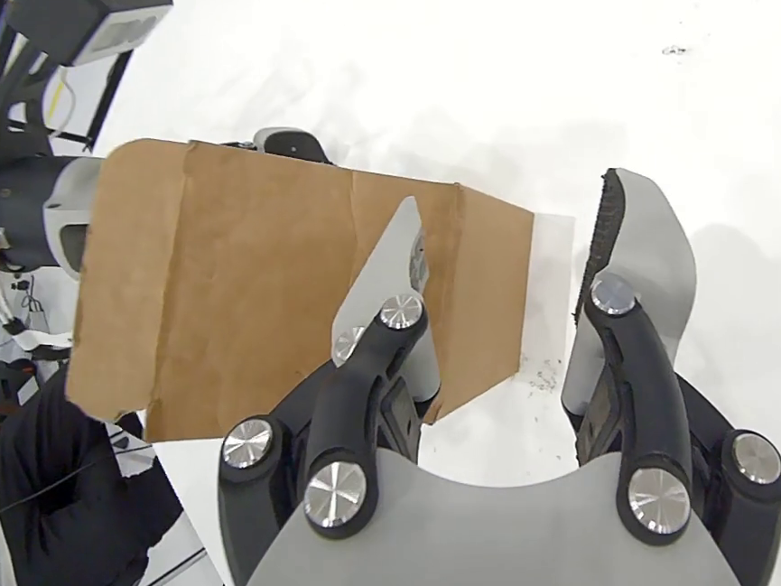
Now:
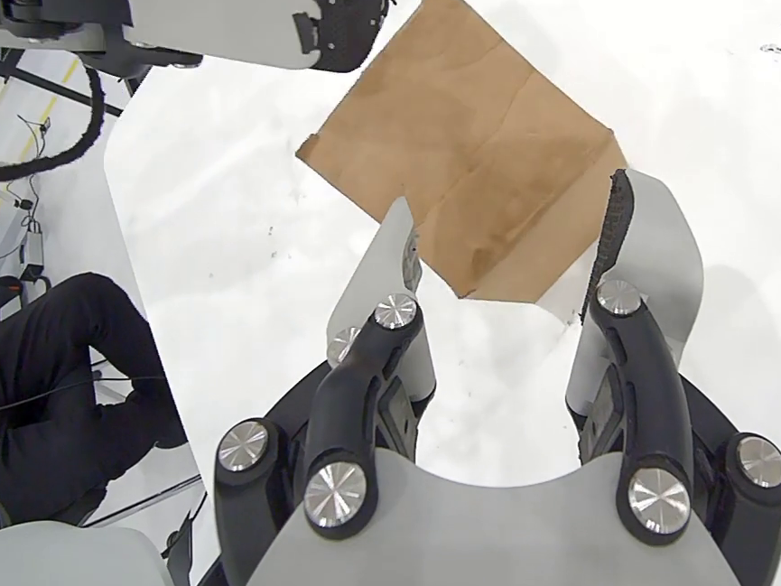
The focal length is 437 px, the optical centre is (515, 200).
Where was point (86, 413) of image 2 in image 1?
[112, 488]
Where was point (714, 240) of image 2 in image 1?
hidden
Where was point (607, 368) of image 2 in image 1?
on the gripper
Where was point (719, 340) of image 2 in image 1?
hidden
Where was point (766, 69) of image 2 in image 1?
[674, 73]
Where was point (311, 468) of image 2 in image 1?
on the gripper
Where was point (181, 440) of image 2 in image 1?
hidden
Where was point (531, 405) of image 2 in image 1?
[493, 455]
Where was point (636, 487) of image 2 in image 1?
on the gripper
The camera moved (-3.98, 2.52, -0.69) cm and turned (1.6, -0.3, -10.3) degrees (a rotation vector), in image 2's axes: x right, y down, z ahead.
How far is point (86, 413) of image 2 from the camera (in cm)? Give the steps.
Match in image 1: (112, 488)
Lens distortion: too large to triangulate
Depth by eye ≈ 75.4 cm
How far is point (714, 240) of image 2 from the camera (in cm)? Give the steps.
Match in image 1: hidden, so can't triangulate
Depth by eye ≈ 19.7 cm
